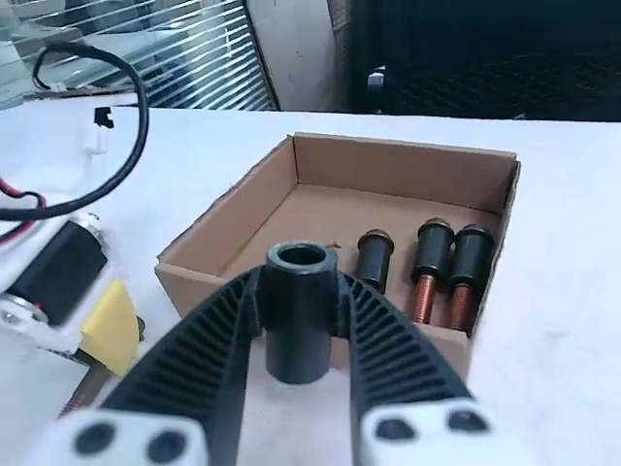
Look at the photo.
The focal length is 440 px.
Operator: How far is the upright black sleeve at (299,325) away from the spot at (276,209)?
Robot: Approx. 19.8 centimetres
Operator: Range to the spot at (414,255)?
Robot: Approx. 25.8 centimetres
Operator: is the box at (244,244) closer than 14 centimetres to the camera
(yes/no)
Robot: No
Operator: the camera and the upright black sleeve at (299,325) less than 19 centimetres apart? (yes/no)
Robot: Yes
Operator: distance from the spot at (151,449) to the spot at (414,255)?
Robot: Approx. 20.7 centimetres
